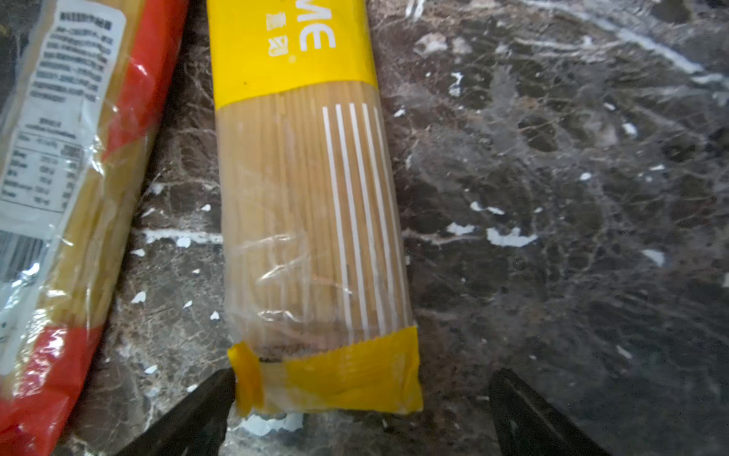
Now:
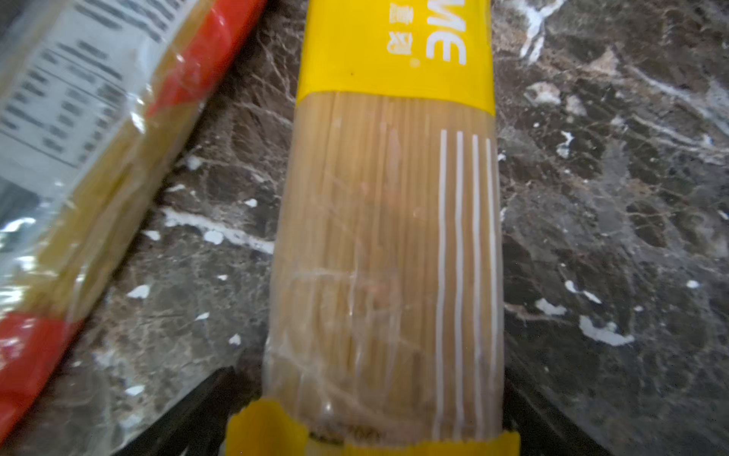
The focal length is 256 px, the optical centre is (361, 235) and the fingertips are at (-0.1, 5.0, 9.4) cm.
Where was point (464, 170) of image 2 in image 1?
[346, 135]
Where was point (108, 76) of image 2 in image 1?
[65, 138]
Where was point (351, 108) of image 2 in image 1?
[249, 111]
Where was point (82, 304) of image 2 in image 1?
[96, 314]
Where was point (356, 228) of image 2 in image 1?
[268, 204]
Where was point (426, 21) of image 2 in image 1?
[297, 20]
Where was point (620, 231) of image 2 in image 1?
[515, 147]
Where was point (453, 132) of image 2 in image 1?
[333, 106]
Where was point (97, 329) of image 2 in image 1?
[115, 332]
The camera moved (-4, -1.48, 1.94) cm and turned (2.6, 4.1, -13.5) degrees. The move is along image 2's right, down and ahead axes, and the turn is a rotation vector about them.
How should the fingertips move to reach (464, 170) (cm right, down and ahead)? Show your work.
Match in image 1: (346, 135)
Lens distortion: small
With the camera's turn undone = (346, 135) rotated by (-2.6, -4.1, 13.5) degrees = (350, 145)
Parallax in x = 350 - 464 = -114 px
Pixels from centre = 350 - 361 = -11 px
Depth = (focal length * move right - pixels from centre * move ahead) / parallax = (256 * (-4) - (-11) * 1.94) / (-114) = (-1024 - (-21.34)) / (-114) = -1002.66 / (-114) = 8.8 cm
Right of the camera = (x - centre x) * depth / focal length = (464 - 361) * 8.8 / 256 = 3.5 cm
Down from the camera = (y - centre y) * depth / focal length = (170 - 235) * 8.8 / 256 = -2.2 cm
Offset = (right, down, depth) - fingertips = (3.5, -2.2, 8.8) - (-0.1, 5.0, 9.4) = (3.6, -7.2, -0.6) cm
If I closed now, would that point be between the fingertips? no
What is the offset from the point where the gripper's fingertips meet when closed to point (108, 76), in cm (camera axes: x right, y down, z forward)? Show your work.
Match in image 1: (65, 138)
Lens distortion: small
With the camera's turn undone = (65, 138) rotated by (-2.6, -4.1, 13.5) degrees = (59, 71)
Parallax in x = 59 - 108 = -49 px
Pixels from centre = 59 - 361 = -302 px
Depth = (focal length * move right - pixels from centre * move ahead) / parallax = (256 * (-4) - (-302) * 1.94) / (-49) = (-1024 - (-585.88)) / (-49) = -438.12 / (-49) = 8.9 cm
Right of the camera ≈ -8.8 cm
Down from the camera ≈ -5.2 cm
Offset = (right, down, depth) - fingertips = (-8.8, -5.2, 8.9) - (-0.1, 5.0, 9.4) = (-8.7, -10.2, -0.5) cm
If I closed now, would that point be between the fingertips? no
